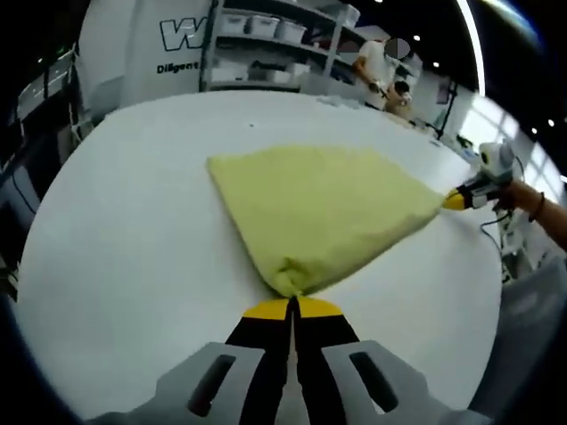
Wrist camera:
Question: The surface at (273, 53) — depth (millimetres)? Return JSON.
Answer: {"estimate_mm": 1991}

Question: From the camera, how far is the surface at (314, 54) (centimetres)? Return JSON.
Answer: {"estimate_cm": 209.7}

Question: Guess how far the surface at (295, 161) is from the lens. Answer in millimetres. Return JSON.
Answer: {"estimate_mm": 270}

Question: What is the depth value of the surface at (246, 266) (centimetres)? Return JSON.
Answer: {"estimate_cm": 14.5}

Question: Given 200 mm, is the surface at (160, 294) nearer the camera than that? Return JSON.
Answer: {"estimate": true}

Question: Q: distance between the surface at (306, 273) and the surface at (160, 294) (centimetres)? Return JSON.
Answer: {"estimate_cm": 11.4}

